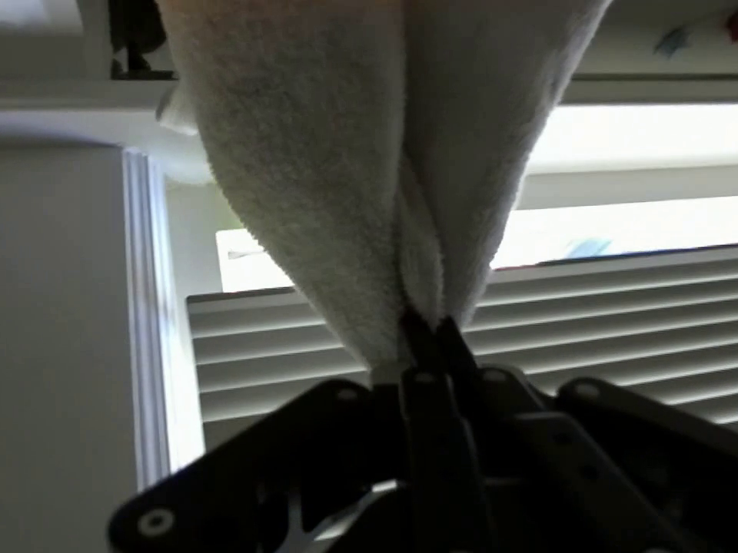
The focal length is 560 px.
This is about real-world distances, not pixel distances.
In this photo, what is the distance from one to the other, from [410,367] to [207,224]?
1.190ft

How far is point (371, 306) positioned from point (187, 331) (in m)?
0.264

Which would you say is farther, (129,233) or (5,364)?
(129,233)

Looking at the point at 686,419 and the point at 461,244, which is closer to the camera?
the point at 686,419

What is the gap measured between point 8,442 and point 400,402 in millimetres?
278

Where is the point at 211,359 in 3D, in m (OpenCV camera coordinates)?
(-0.107, 0.057, 0.376)

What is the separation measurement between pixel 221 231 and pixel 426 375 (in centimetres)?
36.5

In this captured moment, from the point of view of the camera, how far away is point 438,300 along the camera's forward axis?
151mm

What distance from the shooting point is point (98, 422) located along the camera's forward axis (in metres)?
0.317

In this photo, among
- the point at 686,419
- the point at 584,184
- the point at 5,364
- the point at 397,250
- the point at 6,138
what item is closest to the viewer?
the point at 686,419

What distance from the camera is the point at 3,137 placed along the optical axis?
0.376 m

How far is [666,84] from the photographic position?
570 mm

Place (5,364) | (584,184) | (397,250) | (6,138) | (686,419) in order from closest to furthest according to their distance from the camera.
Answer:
(686,419), (397,250), (5,364), (6,138), (584,184)

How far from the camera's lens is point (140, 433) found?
0.322m

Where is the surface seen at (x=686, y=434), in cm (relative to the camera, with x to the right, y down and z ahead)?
(5.9, 2.9, 11.0)

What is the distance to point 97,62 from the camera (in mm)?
426

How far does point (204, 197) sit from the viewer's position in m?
0.468

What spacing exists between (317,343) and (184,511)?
0.317 m

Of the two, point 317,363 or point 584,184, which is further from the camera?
point 584,184

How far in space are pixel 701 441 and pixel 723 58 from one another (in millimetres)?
1009

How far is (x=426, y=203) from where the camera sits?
0.484ft

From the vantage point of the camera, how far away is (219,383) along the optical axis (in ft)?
1.221

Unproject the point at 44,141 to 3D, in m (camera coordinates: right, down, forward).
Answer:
(-0.231, -0.096, 0.388)
